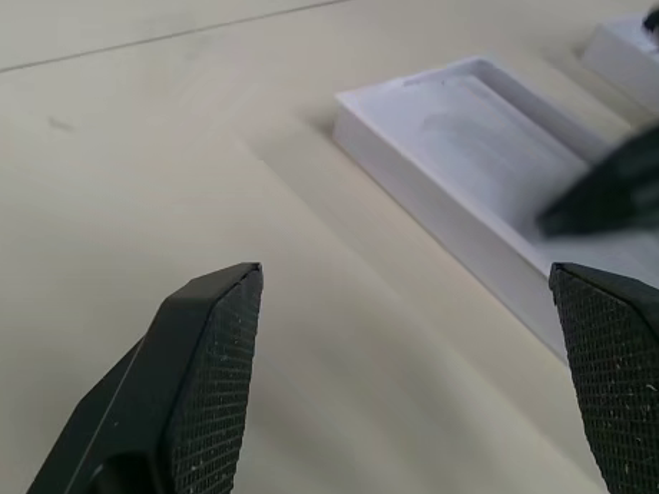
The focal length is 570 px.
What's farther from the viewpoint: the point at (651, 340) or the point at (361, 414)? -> The point at (361, 414) is further away.
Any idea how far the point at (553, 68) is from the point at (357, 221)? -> Approximately 20.6 centimetres.
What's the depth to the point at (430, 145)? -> About 24.1 centimetres from the camera.
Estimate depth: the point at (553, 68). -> 33.8 centimetres or so.
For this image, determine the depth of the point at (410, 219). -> It's about 22.0 centimetres away.
